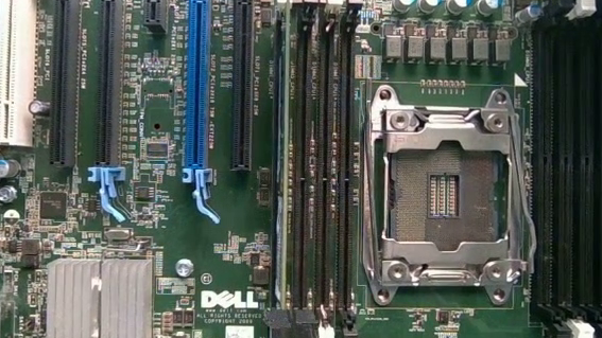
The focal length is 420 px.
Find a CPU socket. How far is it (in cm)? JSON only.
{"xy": [447, 213], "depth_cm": 19.9}
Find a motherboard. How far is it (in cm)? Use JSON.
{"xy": [233, 125], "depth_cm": 19.4}
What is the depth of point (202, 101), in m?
0.190
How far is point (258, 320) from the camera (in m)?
0.198
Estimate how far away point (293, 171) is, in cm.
19.7
